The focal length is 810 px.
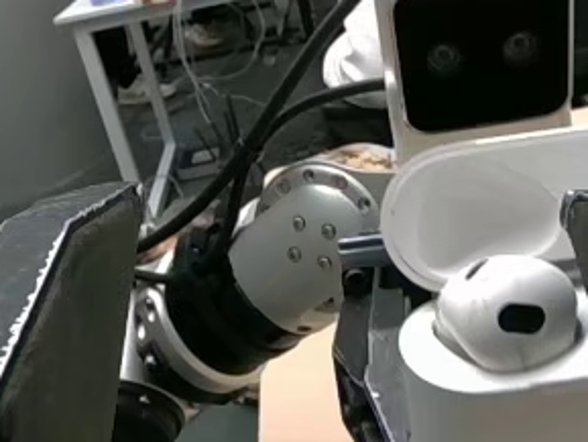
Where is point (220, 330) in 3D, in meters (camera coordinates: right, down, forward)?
(-0.029, 0.044, 0.328)

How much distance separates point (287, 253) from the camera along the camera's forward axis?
303 millimetres

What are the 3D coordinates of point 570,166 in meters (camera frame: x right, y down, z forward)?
(0.055, -0.011, 0.159)

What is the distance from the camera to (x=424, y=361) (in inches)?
5.48

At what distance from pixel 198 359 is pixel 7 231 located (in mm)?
266

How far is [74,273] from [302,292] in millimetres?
237

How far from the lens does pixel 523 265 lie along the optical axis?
13.9cm

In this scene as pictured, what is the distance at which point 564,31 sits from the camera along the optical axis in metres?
0.18

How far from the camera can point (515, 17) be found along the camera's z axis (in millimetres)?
176

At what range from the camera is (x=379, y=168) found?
0.28 meters

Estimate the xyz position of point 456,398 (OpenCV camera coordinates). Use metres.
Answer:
(0.025, 0.028, 0.127)

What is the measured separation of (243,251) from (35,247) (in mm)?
236

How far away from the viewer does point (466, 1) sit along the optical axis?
17.4 cm

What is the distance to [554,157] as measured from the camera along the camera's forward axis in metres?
0.16

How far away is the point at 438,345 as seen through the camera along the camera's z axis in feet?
0.48
